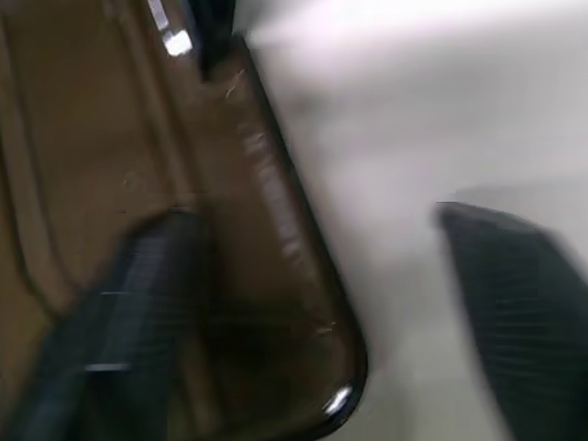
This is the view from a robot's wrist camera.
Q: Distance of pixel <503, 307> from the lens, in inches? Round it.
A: 3
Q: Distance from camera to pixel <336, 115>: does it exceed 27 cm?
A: No.
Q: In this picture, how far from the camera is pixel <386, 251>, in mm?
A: 105
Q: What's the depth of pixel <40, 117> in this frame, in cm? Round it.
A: 11
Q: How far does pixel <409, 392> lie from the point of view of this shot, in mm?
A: 95
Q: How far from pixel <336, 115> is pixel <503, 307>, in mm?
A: 55
